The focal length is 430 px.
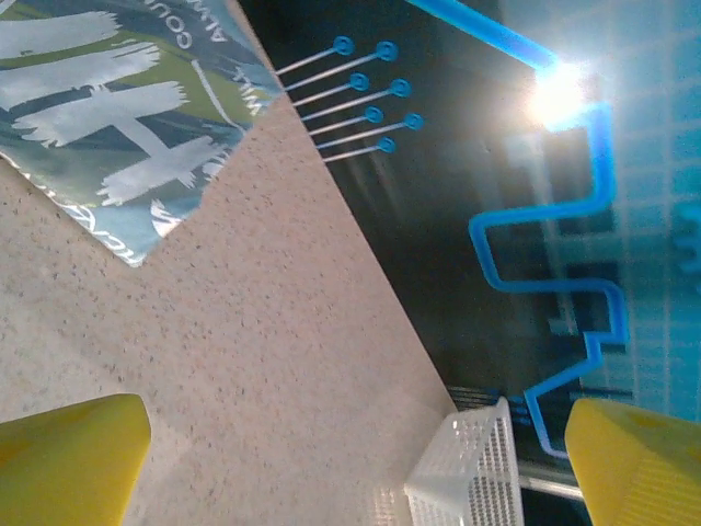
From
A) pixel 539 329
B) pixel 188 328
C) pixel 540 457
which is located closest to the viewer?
pixel 188 328

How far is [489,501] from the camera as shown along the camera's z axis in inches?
30.03

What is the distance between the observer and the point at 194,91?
32.7 cm

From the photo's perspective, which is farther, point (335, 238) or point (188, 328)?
point (335, 238)

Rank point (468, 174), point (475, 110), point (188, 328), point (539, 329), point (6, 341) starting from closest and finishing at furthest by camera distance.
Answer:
point (6, 341) < point (188, 328) < point (475, 110) < point (468, 174) < point (539, 329)

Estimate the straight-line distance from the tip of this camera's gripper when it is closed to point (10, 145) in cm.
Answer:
25.2

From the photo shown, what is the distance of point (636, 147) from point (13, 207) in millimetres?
481

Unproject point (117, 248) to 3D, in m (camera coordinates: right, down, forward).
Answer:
(-0.156, -0.010, 0.284)

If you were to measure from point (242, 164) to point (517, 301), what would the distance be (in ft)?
1.297

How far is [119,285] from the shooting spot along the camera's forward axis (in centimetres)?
30.2

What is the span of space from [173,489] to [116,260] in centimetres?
18.1

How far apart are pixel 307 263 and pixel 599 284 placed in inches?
13.64

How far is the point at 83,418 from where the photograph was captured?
0.257 ft

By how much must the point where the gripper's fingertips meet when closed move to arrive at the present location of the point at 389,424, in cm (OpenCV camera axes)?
(5.4, 19.8, 51.6)

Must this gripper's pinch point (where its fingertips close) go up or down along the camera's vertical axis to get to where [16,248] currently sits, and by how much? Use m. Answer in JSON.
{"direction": "up", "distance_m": 0.043}

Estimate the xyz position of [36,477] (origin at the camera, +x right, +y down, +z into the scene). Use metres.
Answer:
(-0.047, 0.032, 0.063)

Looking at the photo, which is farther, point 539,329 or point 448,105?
point 539,329

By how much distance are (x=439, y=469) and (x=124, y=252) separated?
54.7cm

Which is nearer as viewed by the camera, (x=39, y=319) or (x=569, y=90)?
(x=39, y=319)

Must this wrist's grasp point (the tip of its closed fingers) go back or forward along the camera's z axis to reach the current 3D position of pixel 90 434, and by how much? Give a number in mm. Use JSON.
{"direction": "back", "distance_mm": 18}

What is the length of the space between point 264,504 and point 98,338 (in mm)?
232

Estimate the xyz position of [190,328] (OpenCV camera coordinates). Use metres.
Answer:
(-0.131, 0.054, 0.347)

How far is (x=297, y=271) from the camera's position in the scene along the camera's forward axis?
0.463 m

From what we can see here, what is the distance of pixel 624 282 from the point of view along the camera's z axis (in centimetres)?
48.8

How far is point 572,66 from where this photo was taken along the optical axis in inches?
13.84

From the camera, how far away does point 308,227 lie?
1.578 feet

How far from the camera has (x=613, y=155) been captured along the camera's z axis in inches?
15.39
